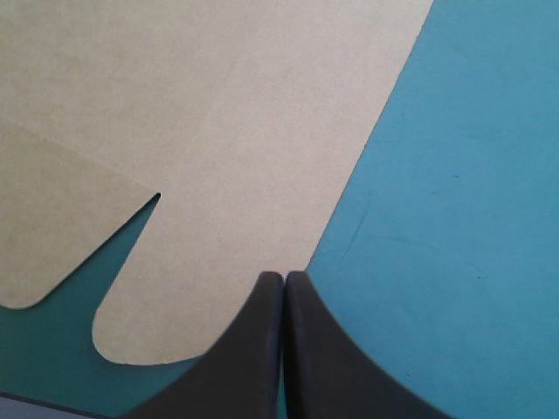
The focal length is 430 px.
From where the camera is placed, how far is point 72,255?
0.26m

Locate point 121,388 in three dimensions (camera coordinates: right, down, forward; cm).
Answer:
(-8.7, 11.2, 24.3)

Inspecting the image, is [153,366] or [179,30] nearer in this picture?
[153,366]

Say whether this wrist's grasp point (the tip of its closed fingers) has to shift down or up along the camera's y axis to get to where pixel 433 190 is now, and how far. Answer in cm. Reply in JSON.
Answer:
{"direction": "up", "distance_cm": 3.1}

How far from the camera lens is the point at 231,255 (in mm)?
262

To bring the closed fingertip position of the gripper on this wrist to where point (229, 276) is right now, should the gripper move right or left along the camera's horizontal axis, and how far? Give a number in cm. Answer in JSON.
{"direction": "left", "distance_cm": 3.1}

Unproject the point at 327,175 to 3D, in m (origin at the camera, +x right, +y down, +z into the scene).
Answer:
(0.032, -0.009, 0.276)

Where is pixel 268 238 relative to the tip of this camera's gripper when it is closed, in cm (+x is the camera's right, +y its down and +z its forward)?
(-0.7, -0.2, 14.3)

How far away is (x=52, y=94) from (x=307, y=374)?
274 millimetres

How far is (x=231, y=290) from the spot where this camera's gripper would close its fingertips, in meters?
0.14

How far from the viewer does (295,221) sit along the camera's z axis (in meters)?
0.27

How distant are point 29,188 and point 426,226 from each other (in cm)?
24.7

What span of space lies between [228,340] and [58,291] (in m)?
0.21

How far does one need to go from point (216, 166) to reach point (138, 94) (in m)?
0.07

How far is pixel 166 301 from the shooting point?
0.836 feet

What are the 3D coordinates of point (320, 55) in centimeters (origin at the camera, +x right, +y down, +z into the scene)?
(2.8, -9.1, 29.5)

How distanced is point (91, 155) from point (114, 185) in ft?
0.08

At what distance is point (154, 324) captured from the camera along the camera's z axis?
0.25 metres

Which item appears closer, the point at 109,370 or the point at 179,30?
the point at 109,370

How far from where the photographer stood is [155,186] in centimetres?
27.0

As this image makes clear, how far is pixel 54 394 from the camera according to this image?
0.24 m

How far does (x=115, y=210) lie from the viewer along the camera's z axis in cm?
26.6

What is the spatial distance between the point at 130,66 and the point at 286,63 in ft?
0.34

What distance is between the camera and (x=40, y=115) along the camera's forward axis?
278 mm
